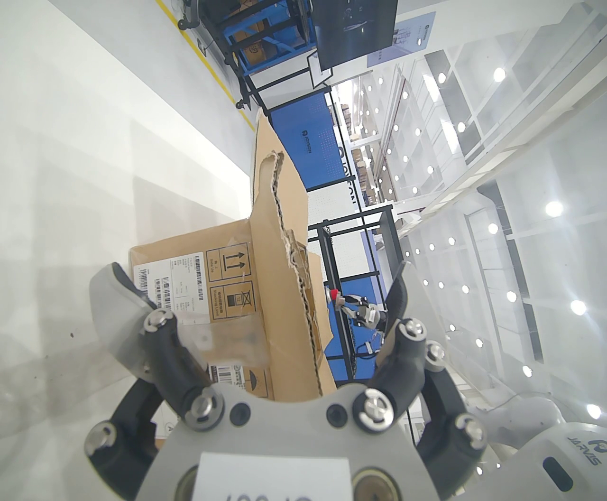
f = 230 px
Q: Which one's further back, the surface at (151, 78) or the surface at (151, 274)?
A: The surface at (151, 78) is further.
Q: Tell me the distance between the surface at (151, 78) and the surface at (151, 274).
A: My estimate is 163.9 cm.
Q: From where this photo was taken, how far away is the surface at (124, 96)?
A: Somewhere near 29.1 cm.
